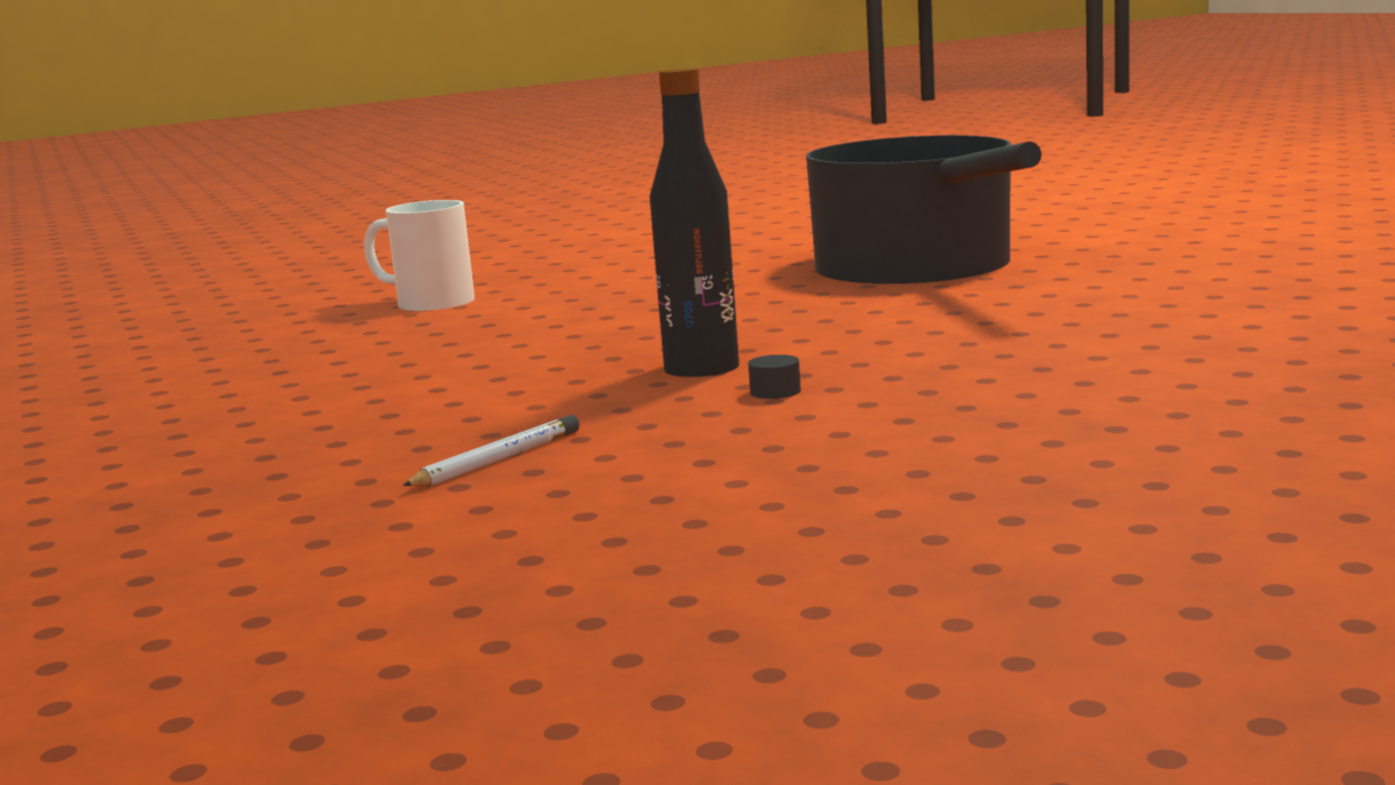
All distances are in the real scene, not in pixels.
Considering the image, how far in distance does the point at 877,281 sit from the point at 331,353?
0.510 meters

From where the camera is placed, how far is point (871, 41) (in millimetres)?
2757

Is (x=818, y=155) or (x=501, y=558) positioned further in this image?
(x=818, y=155)

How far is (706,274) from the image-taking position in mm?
1183

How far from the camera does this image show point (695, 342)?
3.923 ft

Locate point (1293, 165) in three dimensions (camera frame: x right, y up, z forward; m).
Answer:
(0.757, 0.288, 1.979)

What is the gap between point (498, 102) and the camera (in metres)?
3.921

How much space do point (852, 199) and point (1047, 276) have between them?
0.643ft

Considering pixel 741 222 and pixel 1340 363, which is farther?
pixel 741 222

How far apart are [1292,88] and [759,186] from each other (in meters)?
1.246

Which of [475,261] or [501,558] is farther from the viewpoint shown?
[475,261]

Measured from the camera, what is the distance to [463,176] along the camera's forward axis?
251.5 centimetres

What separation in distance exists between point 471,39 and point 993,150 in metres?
3.194

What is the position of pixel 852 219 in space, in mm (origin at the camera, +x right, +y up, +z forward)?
(147, 164, 1478)

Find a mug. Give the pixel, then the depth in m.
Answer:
(425, 254), 1.508 m

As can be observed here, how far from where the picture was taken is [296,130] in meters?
3.587

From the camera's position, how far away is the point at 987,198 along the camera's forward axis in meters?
1.473

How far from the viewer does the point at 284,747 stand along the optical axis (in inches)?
26.24

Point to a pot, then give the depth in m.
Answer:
[914, 207], 1.451 m
